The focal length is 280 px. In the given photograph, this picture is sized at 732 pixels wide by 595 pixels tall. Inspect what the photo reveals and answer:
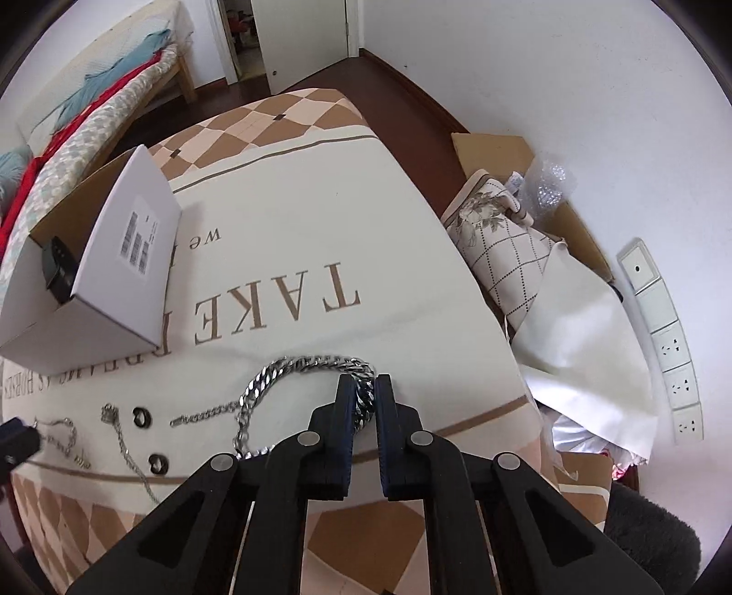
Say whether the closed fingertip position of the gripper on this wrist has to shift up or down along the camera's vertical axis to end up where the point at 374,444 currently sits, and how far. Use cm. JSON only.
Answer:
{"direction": "down", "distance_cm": 2.5}

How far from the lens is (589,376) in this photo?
1.176ft

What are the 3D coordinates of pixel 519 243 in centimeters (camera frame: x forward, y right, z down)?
(45.7, 28.9, -12.6)

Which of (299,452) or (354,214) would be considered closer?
(299,452)

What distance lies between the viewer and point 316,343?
13.9 centimetres

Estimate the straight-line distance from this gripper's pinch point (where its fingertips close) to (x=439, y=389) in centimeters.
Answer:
3.5

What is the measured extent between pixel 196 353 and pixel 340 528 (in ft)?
0.389

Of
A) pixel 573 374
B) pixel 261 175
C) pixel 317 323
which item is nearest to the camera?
pixel 317 323

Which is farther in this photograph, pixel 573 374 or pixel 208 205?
pixel 573 374

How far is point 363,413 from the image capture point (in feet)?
0.405

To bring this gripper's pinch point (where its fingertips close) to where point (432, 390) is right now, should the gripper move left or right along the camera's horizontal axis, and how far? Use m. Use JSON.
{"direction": "right", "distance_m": 0.032}

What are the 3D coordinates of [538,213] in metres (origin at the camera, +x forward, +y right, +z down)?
(0.553, 0.418, -0.234)

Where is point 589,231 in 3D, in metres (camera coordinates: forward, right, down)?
(0.482, 0.525, -0.185)

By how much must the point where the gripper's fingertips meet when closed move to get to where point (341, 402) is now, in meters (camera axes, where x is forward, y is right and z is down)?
(-0.035, -0.009, -0.005)

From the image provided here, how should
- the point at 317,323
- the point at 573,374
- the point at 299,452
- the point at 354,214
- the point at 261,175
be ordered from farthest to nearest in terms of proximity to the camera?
the point at 573,374 → the point at 261,175 → the point at 354,214 → the point at 317,323 → the point at 299,452

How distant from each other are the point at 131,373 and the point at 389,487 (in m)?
0.170

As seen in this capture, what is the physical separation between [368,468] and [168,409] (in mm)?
114

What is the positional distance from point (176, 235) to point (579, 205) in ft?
2.443

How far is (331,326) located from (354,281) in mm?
29

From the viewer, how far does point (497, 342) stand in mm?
138

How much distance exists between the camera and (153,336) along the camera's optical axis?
0.427ft

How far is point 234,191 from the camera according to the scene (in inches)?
7.36

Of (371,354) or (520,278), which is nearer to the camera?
(371,354)

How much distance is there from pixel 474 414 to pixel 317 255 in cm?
12.1

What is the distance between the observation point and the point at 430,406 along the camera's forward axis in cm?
12.6

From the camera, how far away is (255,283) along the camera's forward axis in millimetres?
153

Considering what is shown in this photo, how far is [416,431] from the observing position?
82 mm
